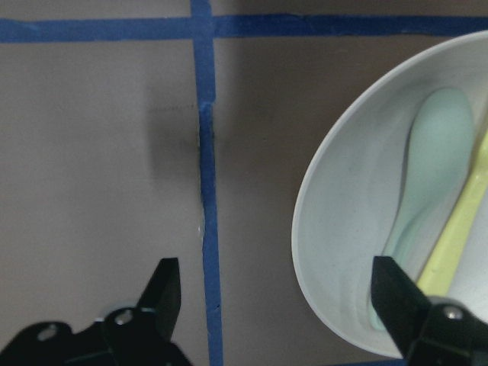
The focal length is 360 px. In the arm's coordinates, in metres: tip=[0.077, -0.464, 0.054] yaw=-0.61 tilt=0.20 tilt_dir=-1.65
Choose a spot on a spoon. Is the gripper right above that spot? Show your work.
Spoon: pixel (441, 140)
Spot straight below the gripper: (261, 211)
Gap right in the image ~ 0.100 m
Gap up in the image ~ 0.040 m
Image right, in the arm's axes = (cos(yaw), sin(yaw)) = (cos(-0.61), sin(-0.61)) = (0.820, -0.573)
Image up, in the arm's axes = (-sin(yaw), cos(yaw)) = (0.573, 0.820)
Move = gap right * image right + gap up * image up = 0.100 * (0.820, -0.573) + 0.040 * (0.573, 0.820) = (0.105, -0.025) m
Target = tip + move = (0.077, -0.464) + (0.105, -0.025) = (0.182, -0.489) m
Distance to move = sqrt(0.105**2 + (-0.025)**2) = 0.108 m
Lined up (within 0.02 m)? 0.108 >= 0.02, so no
